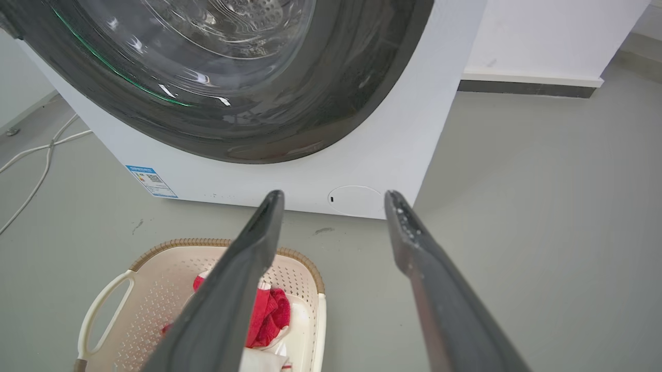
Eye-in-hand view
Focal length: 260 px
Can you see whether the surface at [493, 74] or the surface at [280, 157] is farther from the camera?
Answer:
the surface at [493, 74]
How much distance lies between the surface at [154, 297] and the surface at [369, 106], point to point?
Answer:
~45.2 cm
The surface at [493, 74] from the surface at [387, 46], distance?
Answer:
~86.5 cm
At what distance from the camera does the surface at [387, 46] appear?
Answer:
~22.9 cm
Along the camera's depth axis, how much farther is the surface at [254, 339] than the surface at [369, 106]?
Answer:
~13.3 cm
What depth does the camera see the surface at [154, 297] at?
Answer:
~41.4 cm
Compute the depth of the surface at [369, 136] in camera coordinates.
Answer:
~38.1 cm
